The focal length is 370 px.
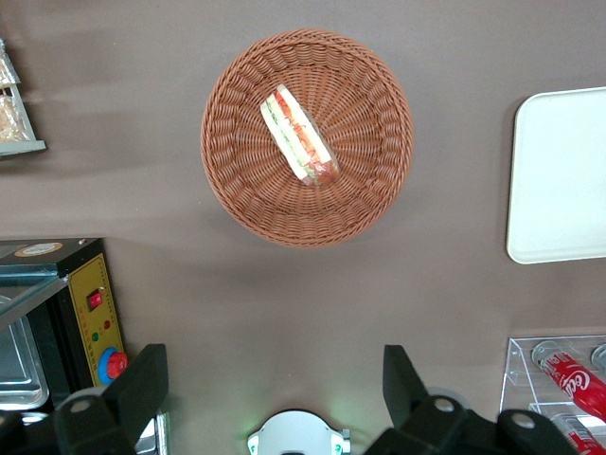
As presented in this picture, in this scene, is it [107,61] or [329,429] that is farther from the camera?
[329,429]

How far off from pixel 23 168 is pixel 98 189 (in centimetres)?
12.0

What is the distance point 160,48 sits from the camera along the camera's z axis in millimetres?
524

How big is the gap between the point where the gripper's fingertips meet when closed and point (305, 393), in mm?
595

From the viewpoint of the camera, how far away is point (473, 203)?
1.920 ft

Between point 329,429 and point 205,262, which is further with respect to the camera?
point 329,429

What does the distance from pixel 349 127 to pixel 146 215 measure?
1.162 feet

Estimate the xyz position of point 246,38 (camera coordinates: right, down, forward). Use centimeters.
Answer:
(-8.4, -27.5, 51.9)

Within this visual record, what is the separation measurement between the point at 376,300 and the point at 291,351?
18.2 centimetres

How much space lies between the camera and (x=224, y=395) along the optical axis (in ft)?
2.312

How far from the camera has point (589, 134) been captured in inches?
21.64

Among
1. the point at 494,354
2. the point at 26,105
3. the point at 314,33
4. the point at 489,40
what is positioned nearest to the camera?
the point at 314,33

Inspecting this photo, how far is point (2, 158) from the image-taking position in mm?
572

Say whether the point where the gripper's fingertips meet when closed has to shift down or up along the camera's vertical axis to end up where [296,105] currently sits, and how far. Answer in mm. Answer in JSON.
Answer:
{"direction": "up", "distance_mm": 217}

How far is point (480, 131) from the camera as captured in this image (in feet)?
1.811

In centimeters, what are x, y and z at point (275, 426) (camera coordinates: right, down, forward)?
(-5.7, 35.9, 67.9)

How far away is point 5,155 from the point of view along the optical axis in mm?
571

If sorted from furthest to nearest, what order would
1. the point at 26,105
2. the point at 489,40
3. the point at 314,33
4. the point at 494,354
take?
the point at 494,354 > the point at 26,105 > the point at 489,40 > the point at 314,33

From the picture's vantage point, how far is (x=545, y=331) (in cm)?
65.3

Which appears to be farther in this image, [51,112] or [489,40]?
[51,112]

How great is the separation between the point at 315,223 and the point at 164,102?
0.290 meters

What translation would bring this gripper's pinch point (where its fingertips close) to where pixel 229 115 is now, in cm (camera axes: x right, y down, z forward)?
(-9.7, -22.0, 36.2)

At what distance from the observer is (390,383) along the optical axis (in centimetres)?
13.4

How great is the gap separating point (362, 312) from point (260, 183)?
0.935ft

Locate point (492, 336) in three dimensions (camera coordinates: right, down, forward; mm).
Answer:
(337, 188, 658)

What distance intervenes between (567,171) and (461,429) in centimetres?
61.4

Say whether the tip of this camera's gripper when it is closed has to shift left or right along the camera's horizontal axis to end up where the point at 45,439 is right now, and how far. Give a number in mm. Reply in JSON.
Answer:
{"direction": "left", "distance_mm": 57}
